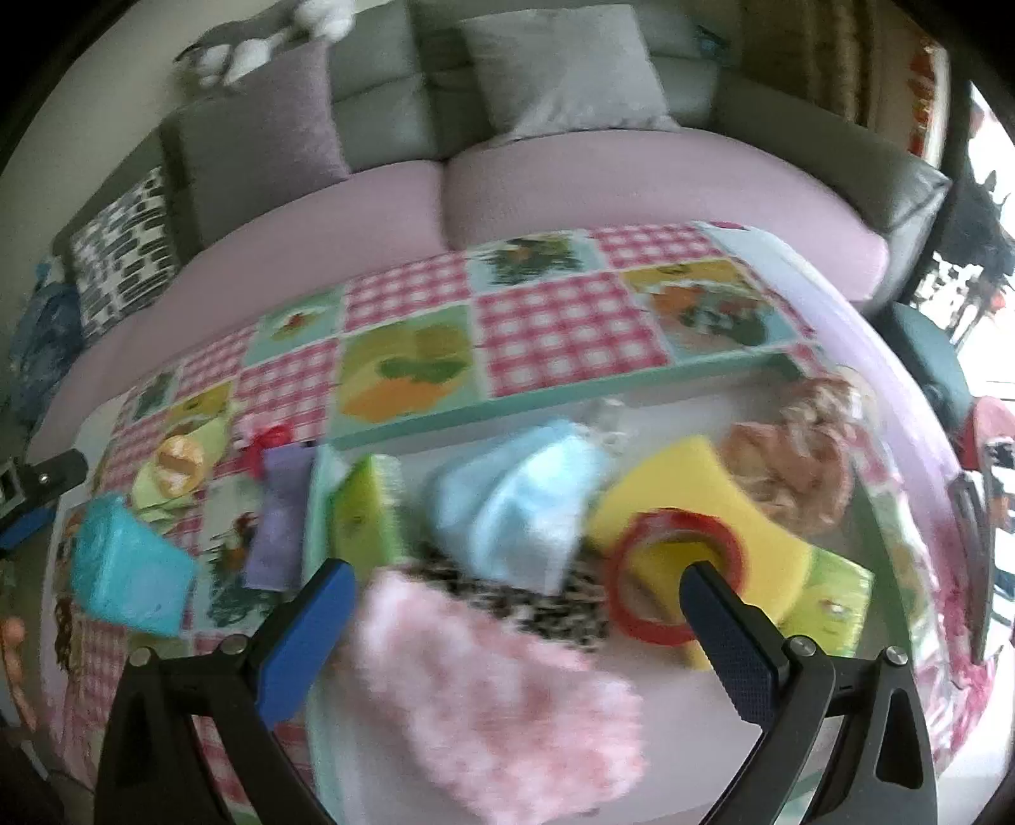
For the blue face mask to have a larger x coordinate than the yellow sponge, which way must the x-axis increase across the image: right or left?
Left

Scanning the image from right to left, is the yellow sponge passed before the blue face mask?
Yes

